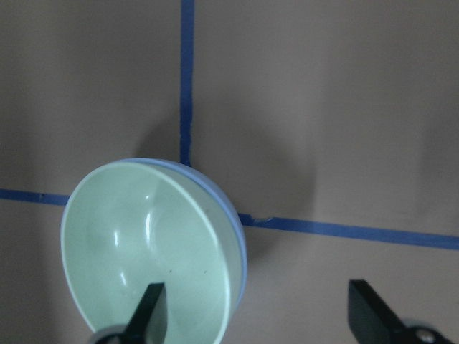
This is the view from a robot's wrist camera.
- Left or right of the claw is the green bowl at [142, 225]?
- left
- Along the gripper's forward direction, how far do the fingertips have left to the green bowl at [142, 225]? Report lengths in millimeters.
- 111 mm
